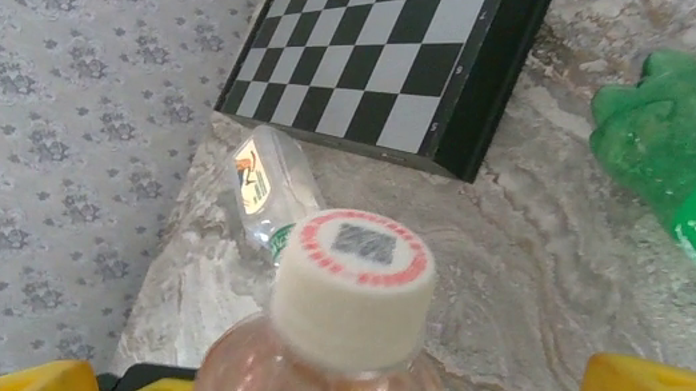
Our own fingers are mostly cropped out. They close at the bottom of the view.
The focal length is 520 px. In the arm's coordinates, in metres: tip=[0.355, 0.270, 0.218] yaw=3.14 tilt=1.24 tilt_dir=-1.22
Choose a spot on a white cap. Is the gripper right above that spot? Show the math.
White cap: pixel (350, 280)
Spot straight below the gripper: (341, 383)
Gap right in the picture ≈ 0.014 m
Gap up in the picture ≈ 0.011 m
Picture right, in the arm's axes = (cos(yaw), sin(yaw)) = (cos(3.14), sin(3.14)) = (-1.000, 0.002)
Picture up, in the arm's axes = (-sin(yaw), cos(yaw)) = (-0.002, -1.000)
Move = gap right · picture right + gap up · picture up = 0.014 · (-1.000, 0.002) + 0.011 · (-0.002, -1.000) = (-0.014, -0.011) m
Goal = tip + move = (0.355, 0.270) + (-0.014, -0.011) = (0.341, 0.259) m
Length of the move = √((-0.014)² + (-0.011)²) = 0.018 m
Lined up (within 0.02 m)? 0.018 < 0.02, so yes
